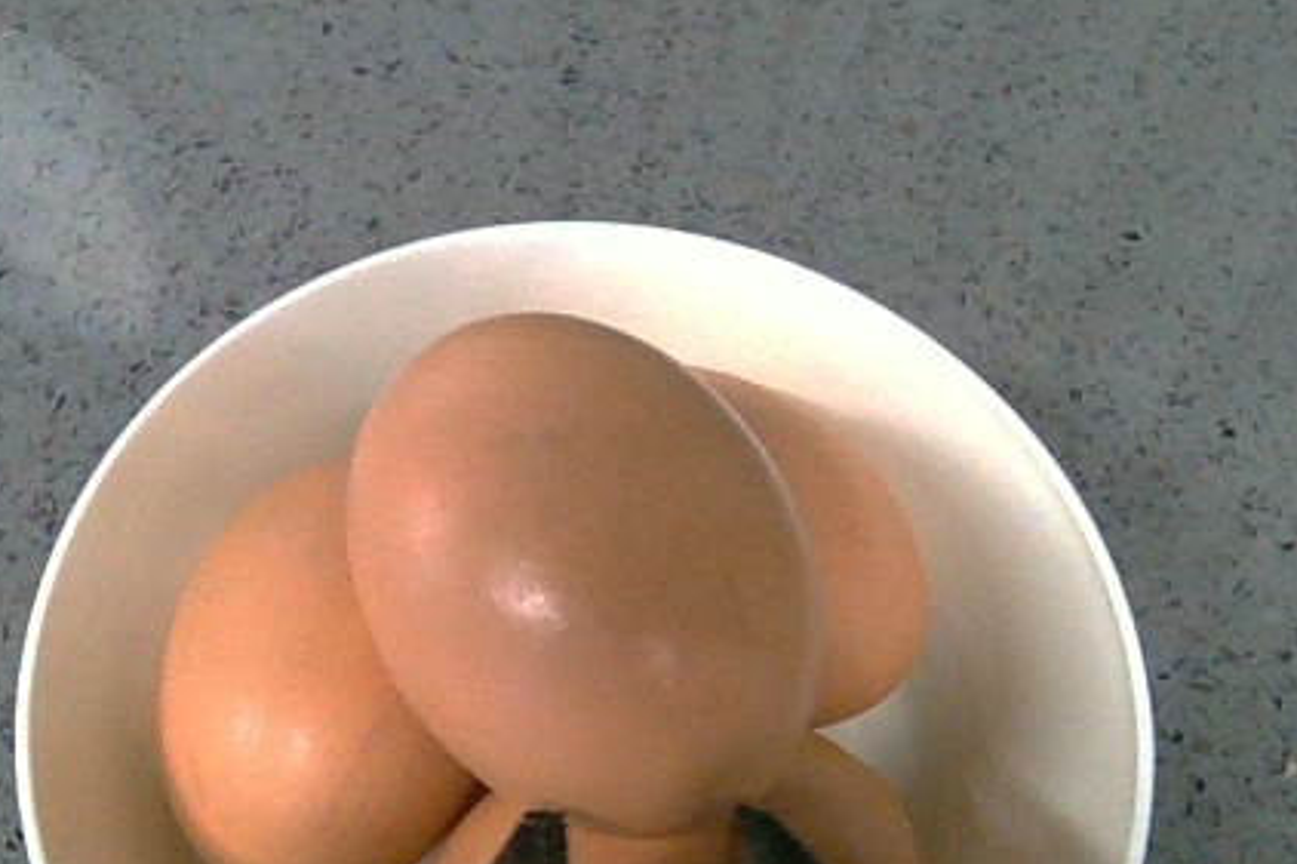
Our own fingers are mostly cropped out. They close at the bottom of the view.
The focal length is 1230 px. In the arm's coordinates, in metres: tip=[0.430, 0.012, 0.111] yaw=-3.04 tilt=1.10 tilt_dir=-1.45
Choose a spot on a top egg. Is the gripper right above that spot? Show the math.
Top egg: at (576, 542)
Spot straight below the gripper: (619, 847)
Error right in the image ≈ -0.003 m
Error up in the image ≈ 0.021 m
Image right, in the arm's axes = (cos(yaw), sin(yaw)) = (cos(-3.04), sin(-3.04)) = (-0.995, -0.101)
Image up, in the arm's axes = (-sin(yaw), cos(yaw)) = (0.101, -0.995)
Move = error right * image right + error up * image up = -0.003 * (-0.995, -0.101) + 0.021 * (0.101, -0.995) = (0.005, -0.021) m
Target = tip + move = (0.430, 0.012) + (0.005, -0.021) = (0.435, -0.009) m
Distance to move = sqrt(0.005^2 + (-0.021)^2) = 0.022 m
Lined up (within 0.02 m)? 0.022 >= 0.02, so no
